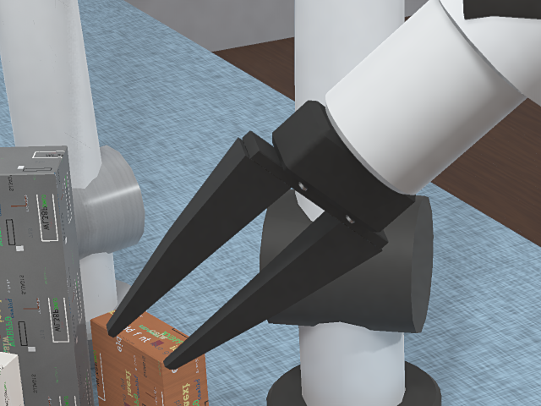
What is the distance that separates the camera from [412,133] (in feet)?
2.605

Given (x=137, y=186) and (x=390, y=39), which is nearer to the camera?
(x=390, y=39)

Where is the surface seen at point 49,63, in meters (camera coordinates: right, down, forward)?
(-0.181, -0.115, 1.480)

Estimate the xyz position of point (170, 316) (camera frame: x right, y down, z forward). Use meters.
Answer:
(-0.091, 0.103, 1.642)

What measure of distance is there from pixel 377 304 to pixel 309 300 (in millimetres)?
51

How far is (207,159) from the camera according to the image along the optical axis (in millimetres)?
1980

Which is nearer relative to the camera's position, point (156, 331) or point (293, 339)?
point (156, 331)

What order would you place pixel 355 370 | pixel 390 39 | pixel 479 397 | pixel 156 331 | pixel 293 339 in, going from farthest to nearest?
pixel 293 339 → pixel 479 397 → pixel 355 370 → pixel 156 331 → pixel 390 39

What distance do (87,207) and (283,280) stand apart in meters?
0.673

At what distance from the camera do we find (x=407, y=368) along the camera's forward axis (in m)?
1.461

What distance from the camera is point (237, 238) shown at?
1787mm

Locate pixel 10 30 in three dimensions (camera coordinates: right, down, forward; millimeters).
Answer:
(-213, -141, 1475)

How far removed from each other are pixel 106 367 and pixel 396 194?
0.502 m

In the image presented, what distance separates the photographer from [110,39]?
237.6 centimetres

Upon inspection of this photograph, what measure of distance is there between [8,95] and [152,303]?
0.686m

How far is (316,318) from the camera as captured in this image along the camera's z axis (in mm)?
1360

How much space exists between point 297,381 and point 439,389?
0.374 feet

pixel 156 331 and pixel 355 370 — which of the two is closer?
pixel 156 331

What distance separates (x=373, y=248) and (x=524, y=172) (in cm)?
306.7

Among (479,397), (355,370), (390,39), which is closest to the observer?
(390,39)

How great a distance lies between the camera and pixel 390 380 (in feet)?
4.566

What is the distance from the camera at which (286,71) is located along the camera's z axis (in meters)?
4.550

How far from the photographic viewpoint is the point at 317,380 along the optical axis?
4.567 ft
